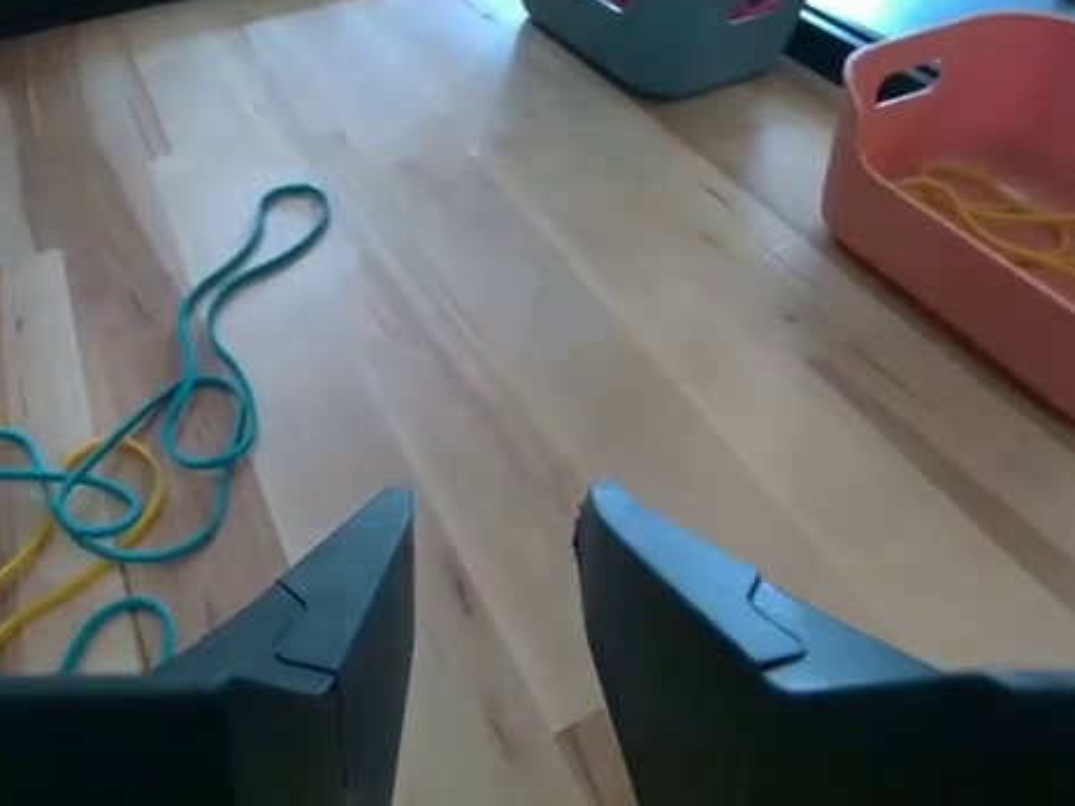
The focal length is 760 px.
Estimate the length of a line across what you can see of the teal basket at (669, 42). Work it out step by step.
True size ≈ 11.8 cm
Opposite edges: (551, 33), (790, 33)
Size in the image = 790 − 551 = 239 px
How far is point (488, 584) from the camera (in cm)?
20.1
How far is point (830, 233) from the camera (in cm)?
29.1
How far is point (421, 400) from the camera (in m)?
0.245
